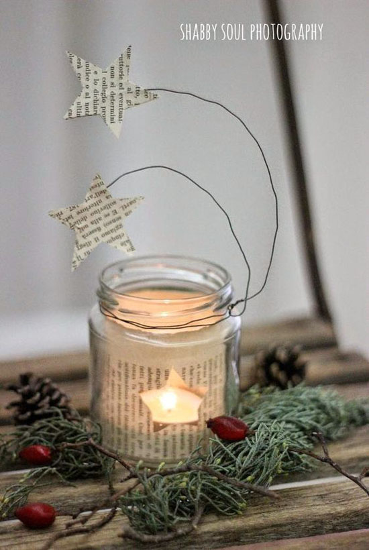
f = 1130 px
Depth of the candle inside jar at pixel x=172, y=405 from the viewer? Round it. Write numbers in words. sixty-one centimetres
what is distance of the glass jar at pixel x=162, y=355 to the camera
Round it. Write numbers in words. sixty centimetres
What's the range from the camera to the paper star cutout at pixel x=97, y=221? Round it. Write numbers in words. sixty centimetres
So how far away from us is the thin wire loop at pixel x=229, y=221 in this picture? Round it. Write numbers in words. fifty-eight centimetres
